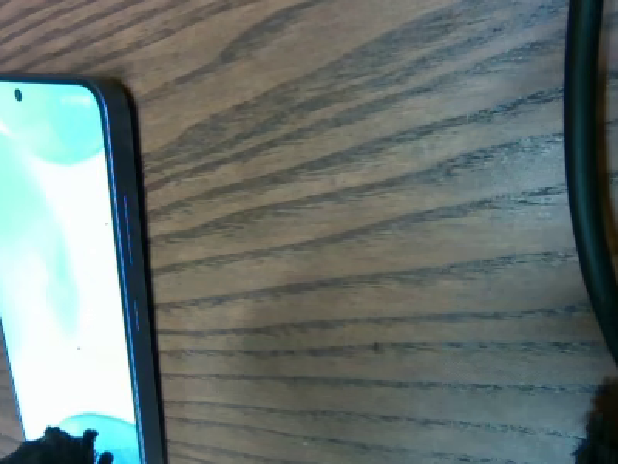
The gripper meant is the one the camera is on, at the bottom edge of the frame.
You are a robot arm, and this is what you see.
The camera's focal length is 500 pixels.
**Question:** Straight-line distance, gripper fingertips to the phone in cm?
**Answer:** 11.8

